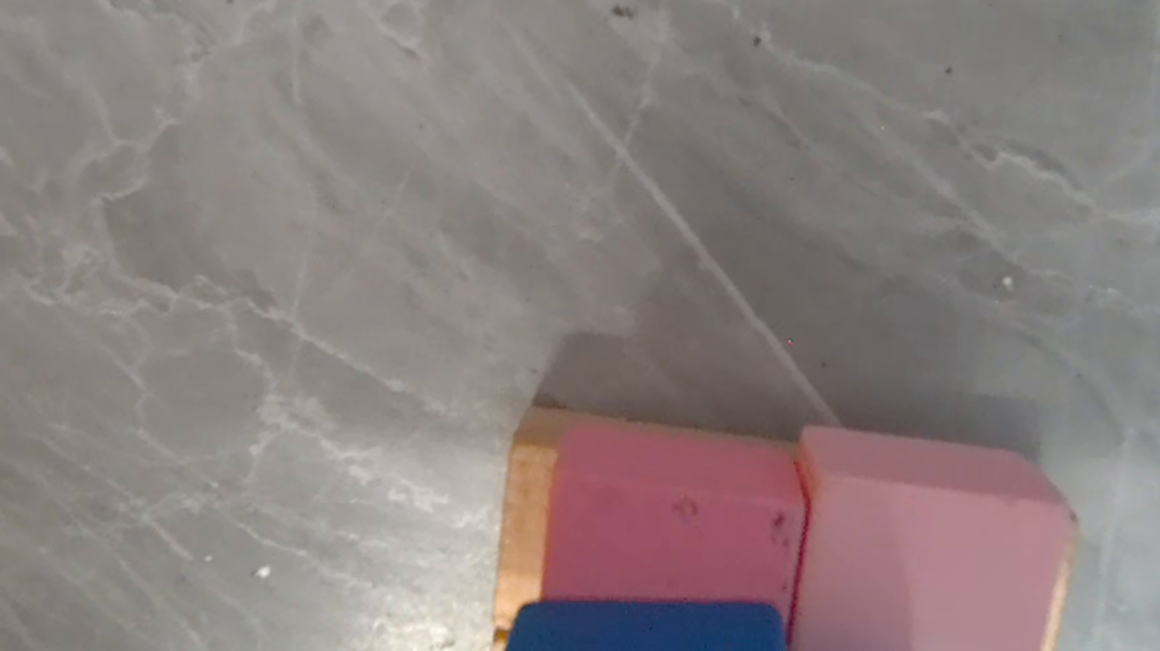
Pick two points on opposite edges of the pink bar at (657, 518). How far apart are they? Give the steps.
True span ≈ 2.9 cm
Edge pixels: (550, 508), (804, 532)
Apparent span = √((804 - 550)² + (532 - 508)²) = 255 px
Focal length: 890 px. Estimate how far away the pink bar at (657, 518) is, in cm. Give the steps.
Depth = focal length × true span / apparent span = 890 × 2.9 / 255 = 10.1 cm
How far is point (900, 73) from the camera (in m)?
0.12
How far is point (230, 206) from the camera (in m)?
0.12
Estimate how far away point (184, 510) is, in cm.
13.0
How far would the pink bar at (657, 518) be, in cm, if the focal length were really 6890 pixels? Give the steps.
Depth = focal length × true span / apparent span = 6890 × 2.9 / 255 = 78.4 cm
